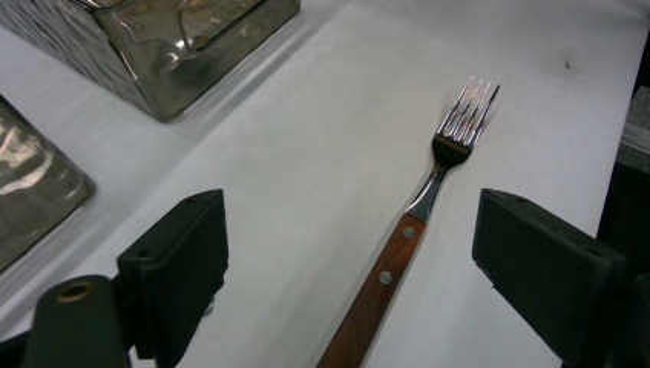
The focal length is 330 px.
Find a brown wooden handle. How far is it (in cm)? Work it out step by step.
Location: (348, 347)
Edge pixels: (360, 288), (388, 304)
Size in the image = sqrt((388 - 360)^2 + (304 - 288)^2) = 32 px
Actual size: about 1.4 cm
Distance from the camera = focal length * actual size / size in the image = 330 * 1.4 / 32 = 14.4 cm
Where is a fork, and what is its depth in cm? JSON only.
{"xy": [459, 131], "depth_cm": 21.3}
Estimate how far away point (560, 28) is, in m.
0.270
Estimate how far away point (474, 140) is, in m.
0.210
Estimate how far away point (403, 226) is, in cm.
17.0
